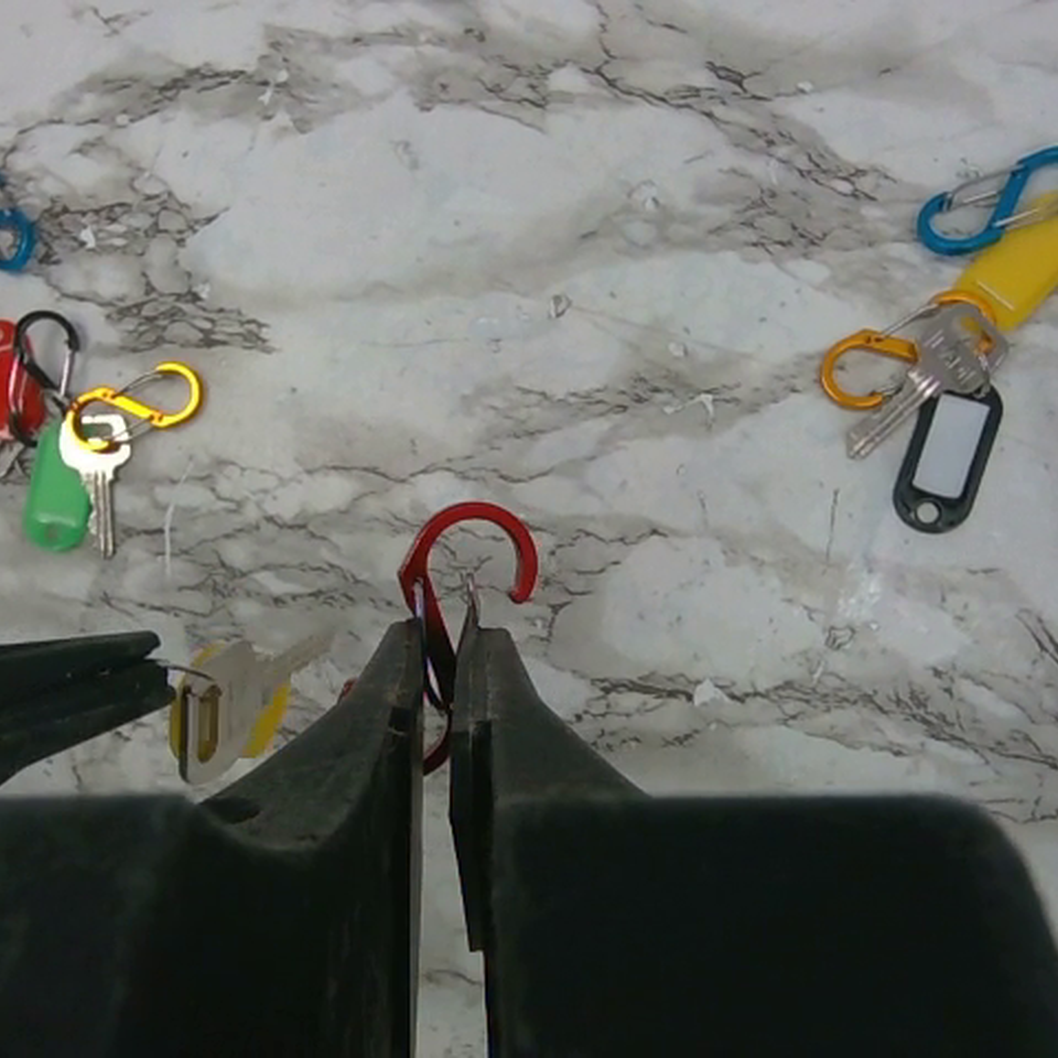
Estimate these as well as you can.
Input: If the image centre were the origin and the x-axis pointed right, would the yellow key tag located at (1021, 270)'s x value be positive or negative?
[A] negative
[B] positive
Output: [B] positive
Input: Reading the photo right to left like a line of Arabic text, do you come to the green key located at (56, 505) before or after the photo's centre?
[A] before
[B] after
Output: [B] after
Input: Turn this picture upside down. Is the red clip located at (413, 574) then on the left or right of the black tag located at (957, 428)?
[A] right
[B] left
Output: [A] right
Input: If the camera's far clipping plane were pulled steadily inward, which of the red clip located at (413, 574) or the yellow key tag located at (1021, 270) would get clipped first?
[A] the yellow key tag
[B] the red clip
Output: [A] the yellow key tag
Input: Pick false or true: the yellow key tag located at (1021, 270) is to the right of the red clip located at (413, 574).
[A] true
[B] false
Output: [A] true
Input: Would pushing the green key located at (56, 505) away from the black tag located at (957, 428) send it rightward in this image?
[A] yes
[B] no
Output: [B] no
